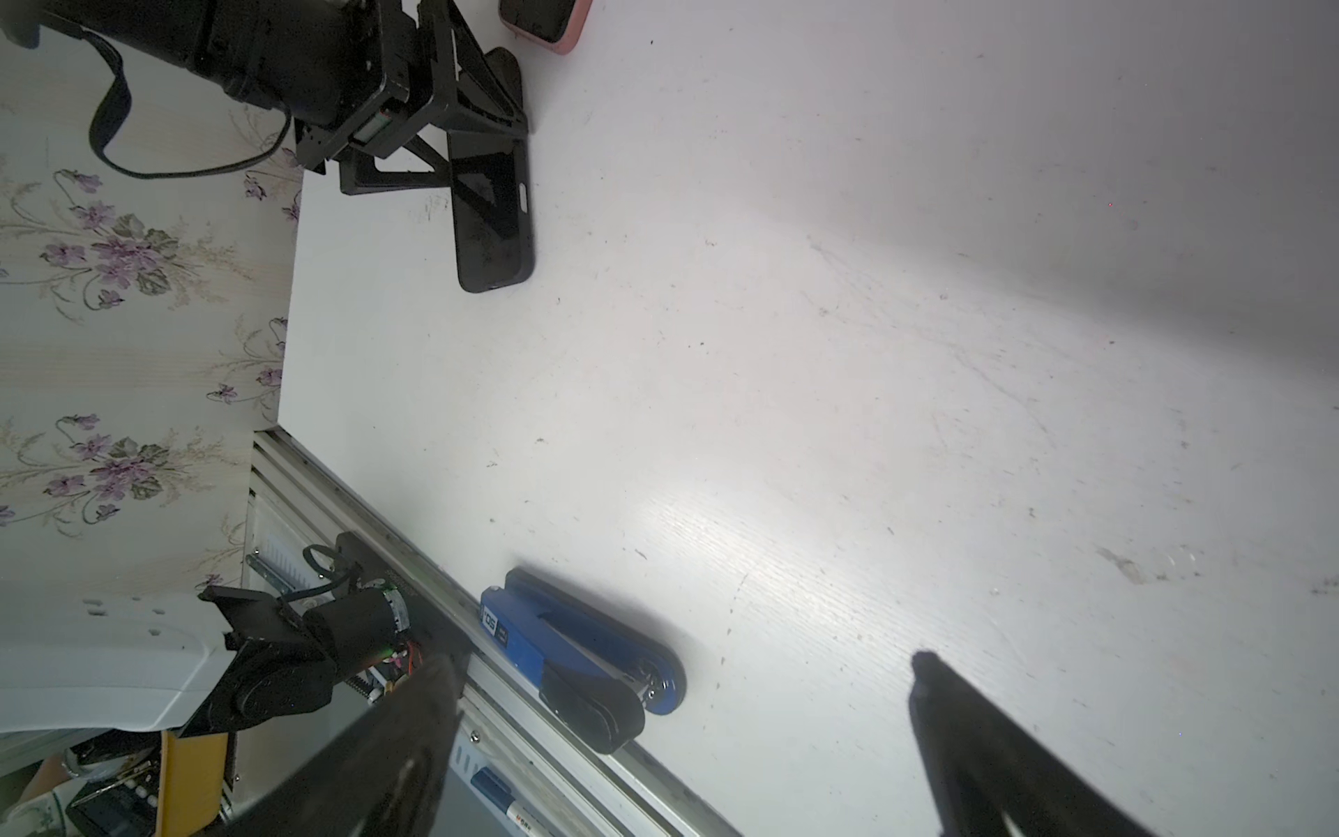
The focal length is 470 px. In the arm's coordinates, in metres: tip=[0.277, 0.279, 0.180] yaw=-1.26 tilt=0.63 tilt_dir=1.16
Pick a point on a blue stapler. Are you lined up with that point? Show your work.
Blue stapler: at (579, 652)
Spot straight below the gripper: (834, 501)
Gap right in the picture: about -0.146 m
Gap up in the picture: about -0.101 m
Picture right, in the arm's axes = (cos(yaw), sin(yaw)) = (cos(-1.26), sin(-1.26)) = (0.306, -0.952)
Picture up, in the arm's axes = (-sin(yaw), cos(yaw)) = (0.952, 0.306)
Move = gap right * picture right + gap up * picture up = -0.146 * (0.306, -0.952) + (-0.101) * (0.952, 0.306) = (-0.141, 0.108) m
Target = tip + move = (0.277, 0.279) + (-0.141, 0.108) = (0.136, 0.387) m
Distance to move = sqrt((-0.141)^2 + 0.108^2) = 0.178 m
Lined up (within 0.02 m)? 0.178 >= 0.02, so no
